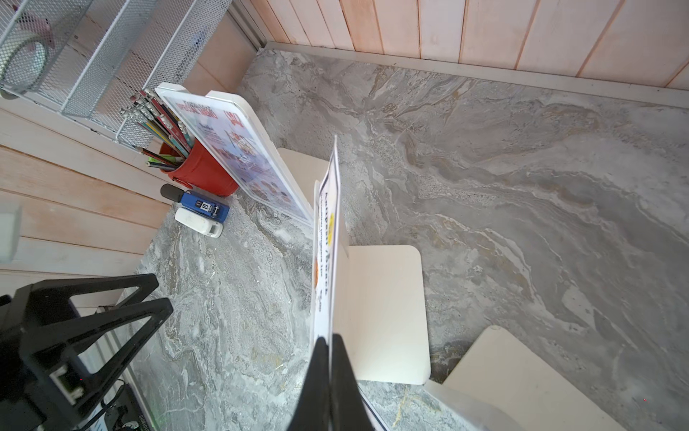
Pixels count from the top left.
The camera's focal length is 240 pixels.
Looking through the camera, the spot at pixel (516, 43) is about 12.7 inches away.
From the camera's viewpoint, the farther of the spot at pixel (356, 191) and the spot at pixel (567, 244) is the spot at pixel (356, 191).
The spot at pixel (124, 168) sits 20.7 inches from the camera.
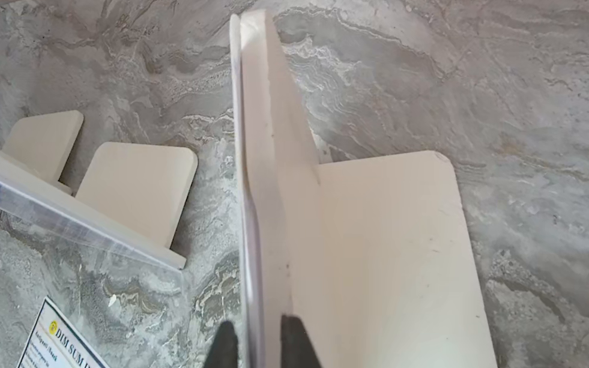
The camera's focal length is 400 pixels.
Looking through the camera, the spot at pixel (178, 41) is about 17.1 inches away.
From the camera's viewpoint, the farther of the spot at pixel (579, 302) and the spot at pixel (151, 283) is the spot at pixel (151, 283).
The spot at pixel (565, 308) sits 10.2 inches from the camera.
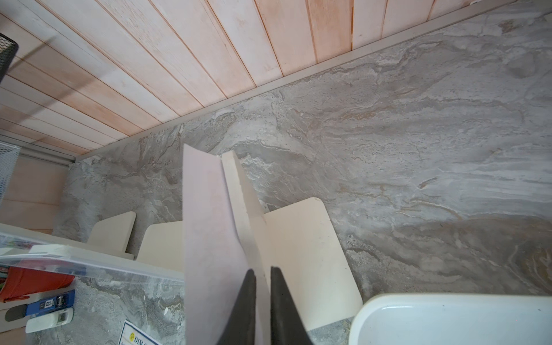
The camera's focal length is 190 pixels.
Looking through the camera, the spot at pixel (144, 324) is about 14.6 inches away.
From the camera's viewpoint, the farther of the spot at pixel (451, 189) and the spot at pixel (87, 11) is the spot at pixel (87, 11).
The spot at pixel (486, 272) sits 8.4 inches from the camera.
